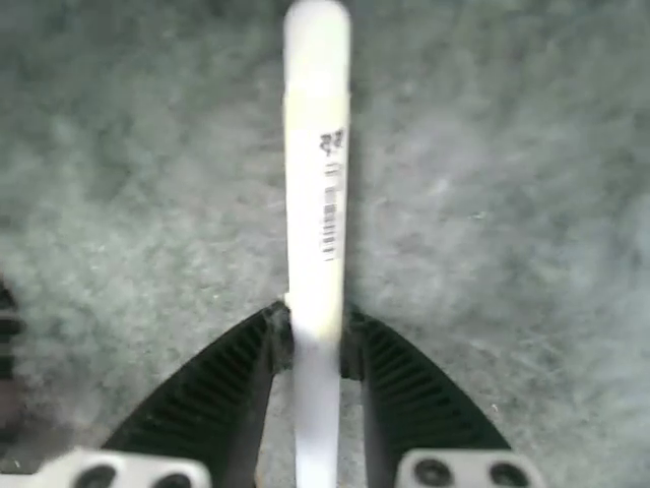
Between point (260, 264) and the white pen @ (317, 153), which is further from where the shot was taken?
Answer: Point (260, 264)
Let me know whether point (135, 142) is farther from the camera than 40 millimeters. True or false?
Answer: True
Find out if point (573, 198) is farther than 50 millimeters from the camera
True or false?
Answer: True
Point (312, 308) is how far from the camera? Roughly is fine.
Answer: 102 millimeters
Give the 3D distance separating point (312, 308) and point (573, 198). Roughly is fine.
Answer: 59 millimeters
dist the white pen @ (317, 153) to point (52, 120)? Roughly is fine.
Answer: 54 millimeters
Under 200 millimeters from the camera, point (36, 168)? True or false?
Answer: True
